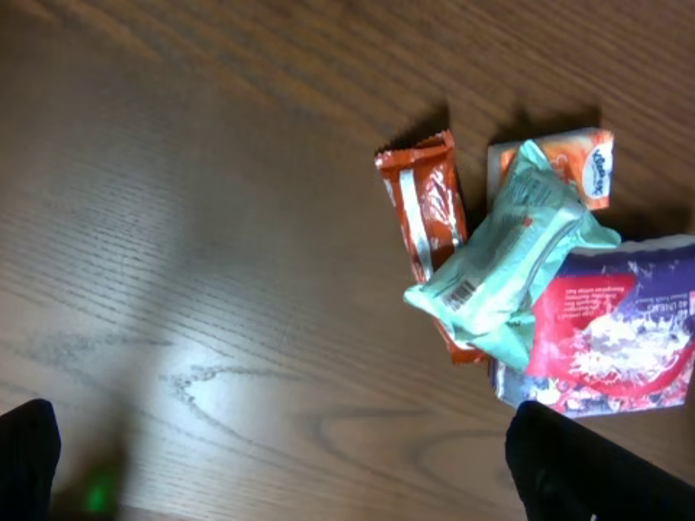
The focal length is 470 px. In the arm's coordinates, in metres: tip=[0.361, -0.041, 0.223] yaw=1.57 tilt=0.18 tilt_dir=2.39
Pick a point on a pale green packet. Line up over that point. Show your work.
Pale green packet: pixel (478, 294)
Spot straight below the gripper: (236, 201)
Offset right in the picture ≈ 0.143 m
Offset up in the picture ≈ -0.047 m
Picture right, in the arm's axes = (cos(yaw), sin(yaw)) = (cos(1.57), sin(1.57)) = (0.001, 1.000)
Picture up, in the arm's axes = (-sin(yaw), cos(yaw)) = (-1.000, 0.001)
Move = offset right × picture right + offset up × picture up = 0.143 × (0.001, 1.000) + (-0.047) × (-1.000, 0.001) = (0.047, 0.143) m
Goal = tip + move = (0.361, -0.041) + (0.047, 0.143) = (0.408, 0.102) m
Distance to move = √(0.047² + 0.143²) = 0.151 m
Lined up already (within 0.02 m)? 0.151 ≥ 0.02, so no
